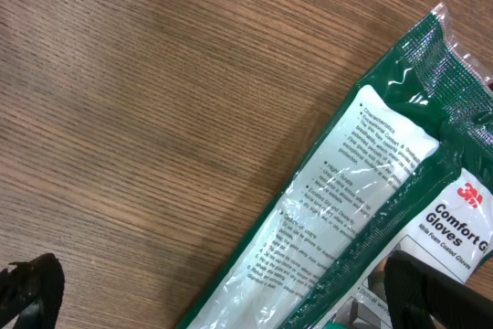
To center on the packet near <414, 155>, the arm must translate right.
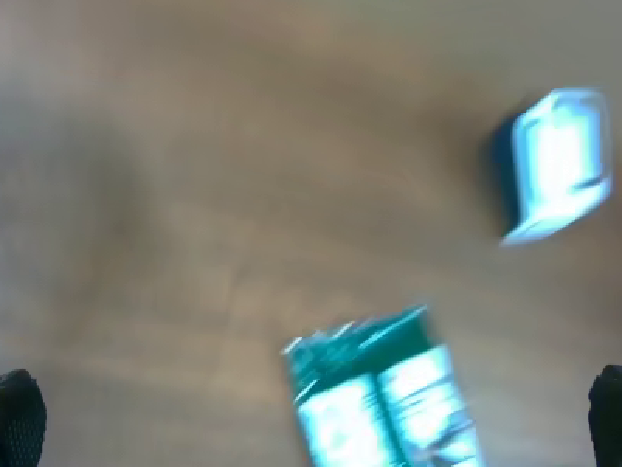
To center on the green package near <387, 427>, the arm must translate right.
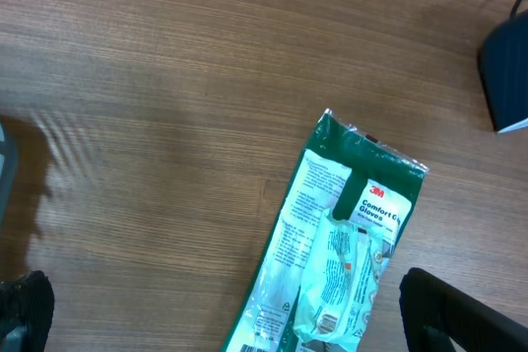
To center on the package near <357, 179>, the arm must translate right.
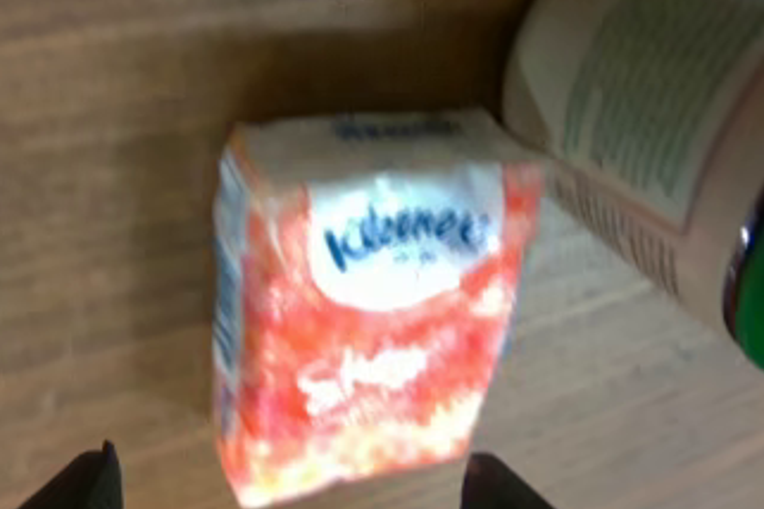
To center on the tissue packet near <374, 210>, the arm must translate right.
